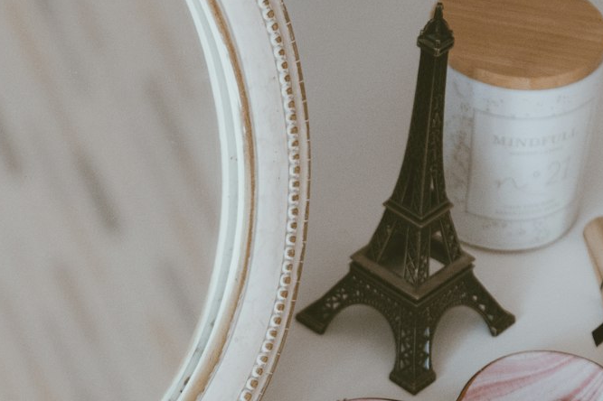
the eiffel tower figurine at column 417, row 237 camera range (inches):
27
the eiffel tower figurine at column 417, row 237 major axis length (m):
0.14
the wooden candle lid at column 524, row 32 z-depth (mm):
700
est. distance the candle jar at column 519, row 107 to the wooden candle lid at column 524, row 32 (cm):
3
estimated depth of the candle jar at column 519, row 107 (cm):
69
